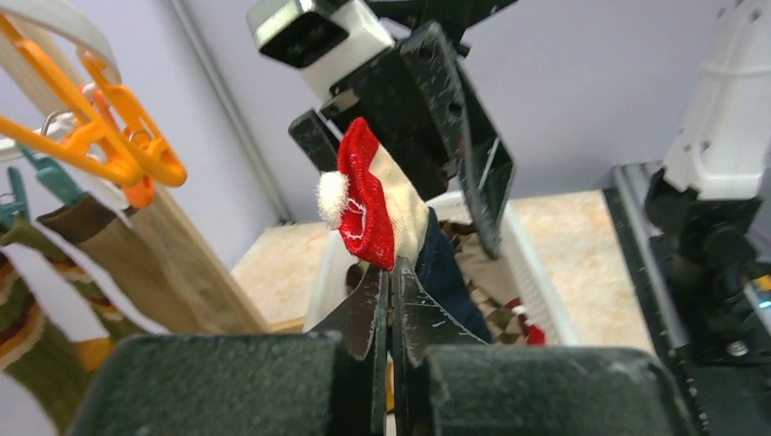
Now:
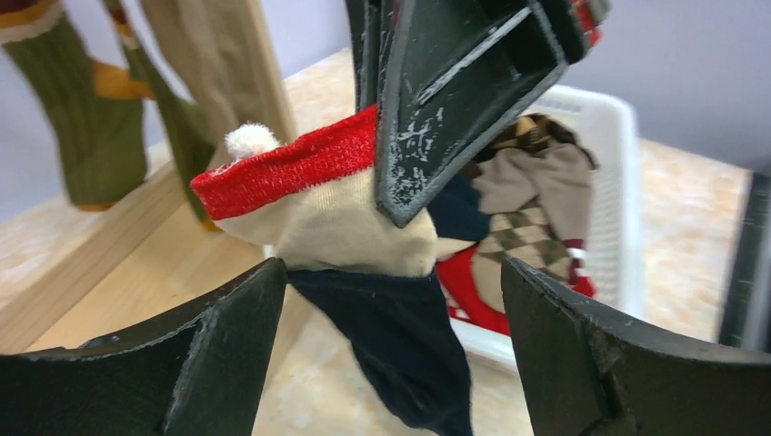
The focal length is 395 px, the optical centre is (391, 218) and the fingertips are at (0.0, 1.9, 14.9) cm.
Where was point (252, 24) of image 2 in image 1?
[213, 260]
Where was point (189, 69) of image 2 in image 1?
[176, 317]
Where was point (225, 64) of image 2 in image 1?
[204, 299]
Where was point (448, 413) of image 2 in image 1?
out of view
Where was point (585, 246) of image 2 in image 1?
[522, 303]
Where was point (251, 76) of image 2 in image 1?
[224, 298]
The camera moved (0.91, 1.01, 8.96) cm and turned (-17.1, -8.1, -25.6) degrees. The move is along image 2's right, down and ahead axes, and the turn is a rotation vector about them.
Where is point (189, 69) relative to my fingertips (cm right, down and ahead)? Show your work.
Same point in image 1: (176, 317)
Lens distortion: small
Corrected for the turn = (176, 317) rotated by (17.1, 8.1, 25.6) degrees = (247, 114)
Parallax in x = 247 - 189 = 58 px
Pixels from centre = 247 - 391 = -144 px
Depth = (focal length · move right - pixels from centre · move ahead) / parallax = (395 · 0.91 - (-144) · 8.96) / 58 = (359.45 - (-1290.24)) / 58 = 1649.69 / 58 = 28.4 cm
Right of the camera ≈ -14.7 cm
Down from the camera ≈ -10.8 cm
From the fingertips = (right, down, depth) - fingertips = (-14.7, -10.8, 28.4) - (0.0, 1.9, 14.9) = (-14.7, -12.7, 13.5) cm
Between the fingers? no
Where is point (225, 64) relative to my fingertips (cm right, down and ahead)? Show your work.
Same point in image 1: (204, 299)
Lens distortion: small
Corrected for the turn = (204, 299) rotated by (17.1, 8.1, 25.6) degrees = (275, 109)
Parallax in x = 275 - 225 = 50 px
Pixels from centre = 275 - 391 = -116 px
Depth = (focal length · move right - pixels from centre · move ahead) / parallax = (395 · 0.91 - (-116) · 8.96) / 50 = (359.45 - (-1039.36)) / 50 = 1398.81 / 50 = 28.0 cm
Right of the camera ≈ -11.9 cm
Down from the camera ≈ -11.0 cm
From the fingertips = (right, down, depth) - fingertips = (-11.9, -11.0, 28.0) - (0.0, 1.9, 14.9) = (-11.9, -12.9, 13.1) cm
Between the fingers? no
